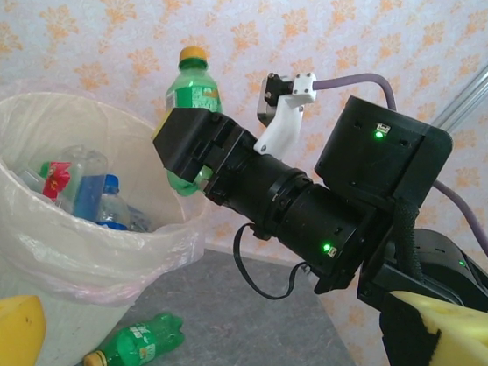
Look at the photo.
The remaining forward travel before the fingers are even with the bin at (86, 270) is 18cm.
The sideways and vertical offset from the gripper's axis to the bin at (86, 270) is 11cm to the left and 14cm down.
